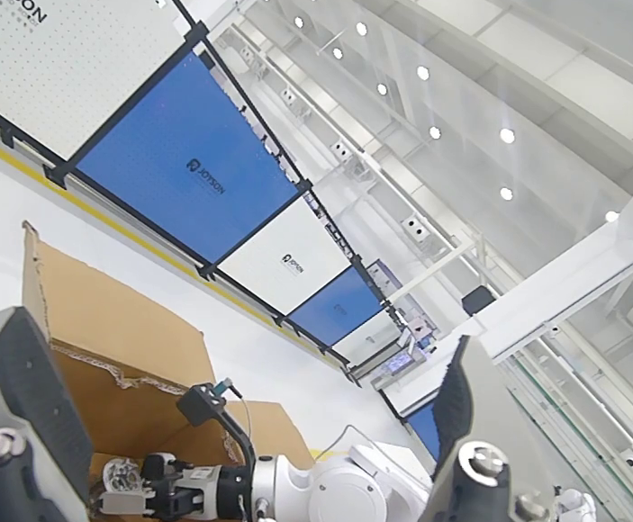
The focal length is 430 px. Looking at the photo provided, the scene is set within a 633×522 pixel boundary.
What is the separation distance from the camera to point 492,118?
28.574ft

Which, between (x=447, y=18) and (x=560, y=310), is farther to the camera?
(x=447, y=18)

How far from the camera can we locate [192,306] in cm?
277.9

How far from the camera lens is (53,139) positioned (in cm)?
214.1

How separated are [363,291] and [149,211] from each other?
8.738 ft

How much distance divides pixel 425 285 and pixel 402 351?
236.2 cm

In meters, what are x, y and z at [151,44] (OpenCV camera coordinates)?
(-0.808, -1.069, 2.137)

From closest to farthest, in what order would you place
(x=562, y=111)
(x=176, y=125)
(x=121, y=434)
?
(x=121, y=434), (x=176, y=125), (x=562, y=111)

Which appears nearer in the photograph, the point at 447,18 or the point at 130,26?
the point at 130,26

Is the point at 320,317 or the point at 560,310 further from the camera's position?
the point at 560,310

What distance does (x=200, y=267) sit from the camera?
10.956 feet

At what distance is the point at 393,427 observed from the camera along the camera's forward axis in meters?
6.25

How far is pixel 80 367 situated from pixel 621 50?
873.0 centimetres

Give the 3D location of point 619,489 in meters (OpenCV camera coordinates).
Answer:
(5.378, 4.016, 7.649)

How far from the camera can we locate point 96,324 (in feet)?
1.40

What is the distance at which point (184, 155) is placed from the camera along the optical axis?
2.63 m

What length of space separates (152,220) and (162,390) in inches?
99.73

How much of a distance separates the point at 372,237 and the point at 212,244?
592.1cm

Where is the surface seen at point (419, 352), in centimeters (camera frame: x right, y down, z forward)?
(158.1, 142.2, 682.5)

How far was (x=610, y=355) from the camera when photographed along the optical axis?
824.1 cm

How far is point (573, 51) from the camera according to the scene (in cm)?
749.7

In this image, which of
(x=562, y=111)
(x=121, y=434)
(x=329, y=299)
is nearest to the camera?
(x=121, y=434)

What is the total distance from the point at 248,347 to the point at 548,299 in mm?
5197
